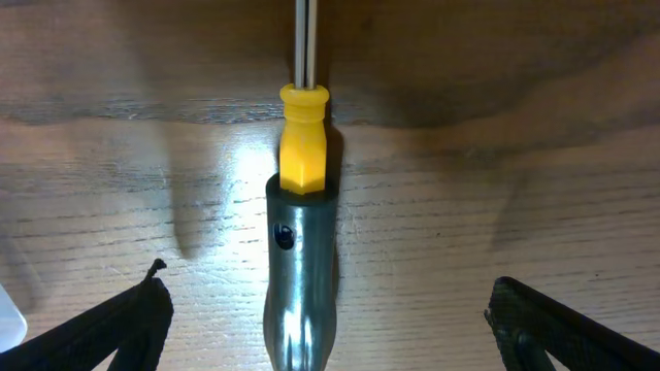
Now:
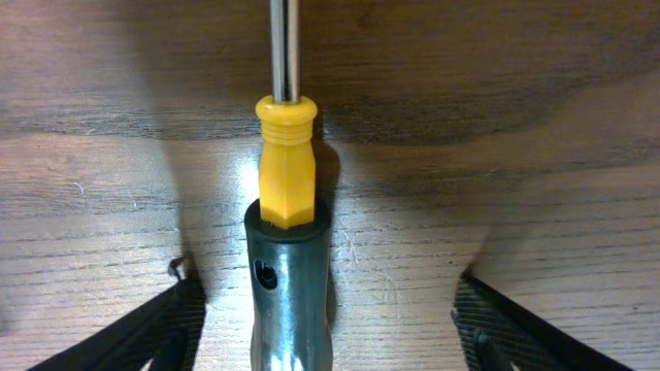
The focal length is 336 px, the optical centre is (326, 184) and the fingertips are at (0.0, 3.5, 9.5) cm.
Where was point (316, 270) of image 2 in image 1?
[326, 232]
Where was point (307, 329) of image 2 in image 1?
[317, 289]
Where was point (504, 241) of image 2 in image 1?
[484, 214]
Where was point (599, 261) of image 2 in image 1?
[562, 231]
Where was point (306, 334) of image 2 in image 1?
[316, 294]
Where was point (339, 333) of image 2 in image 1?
[341, 304]
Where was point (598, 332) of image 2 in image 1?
[567, 298]
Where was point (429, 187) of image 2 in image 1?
[420, 164]
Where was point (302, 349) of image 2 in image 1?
[312, 308]
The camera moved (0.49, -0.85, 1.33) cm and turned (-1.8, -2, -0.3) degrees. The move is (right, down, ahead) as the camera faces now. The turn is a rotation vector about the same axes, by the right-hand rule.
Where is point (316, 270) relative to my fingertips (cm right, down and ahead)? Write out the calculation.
Same point in image 1: (326, 232)
Lens distortion: small
Corrected for the turn = (326, 232) rotated by (1.8, 2, 0.3) degrees = (337, 221)
Disparity in y = 221 − 270 = -49 px
Pixels from centre = 221 − 184 = 37 px
Depth = (focal length × move down − pixels from centre × move ahead) / disparity = (336 × (-0.85) − 37 × 1.33) / (-49) = (-285.6 − 49.21) / (-49) = -334.81 / (-49) = 6.8 cm
Right of the camera = (x − centre x) × depth / focal length = (316 − 326) × 6.8 / 336 = -0.2 cm
Down from the camera = (y − centre y) × depth / focal length = (270 − 184) × 6.8 / 336 = 1.7 cm
Offset = (right, down, depth) − fingertips = (-0.2, 1.7, 6.8) − (0.0, 3.5, 9.5) = (-0.2, -1.8, -2.7) cm
Between the fingers? no
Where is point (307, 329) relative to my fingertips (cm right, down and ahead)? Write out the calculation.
Same point in image 1: (317, 289)
Lens distortion: small
Corrected for the turn = (317, 289) rotated by (1.8, 2, 0.3) degrees = (328, 277)
Disparity in y = 277 − 329 = -52 px
Pixels from centre = 277 − 184 = 93 px
Depth = (focal length × move down − pixels from centre × move ahead) / disparity = (336 × (-0.85) − 93 × 1.33) / (-52) = (-285.6 − 123.69) / (-52) = -409.29 / (-52) = 7.9 cm
Right of the camera = (x − centre x) × depth / focal length = (307 − 326) × 7.9 / 336 = -0.4 cm
Down from the camera = (y − centre y) × depth / focal length = (329 − 184) × 7.9 / 336 = 3.4 cm
Offset = (right, down, depth) − fingertips = (-0.4, 3.4, 7.9) − (0.0, 3.5, 9.5) = (-0.4, -0.1, -1.6) cm
Between the fingers? yes
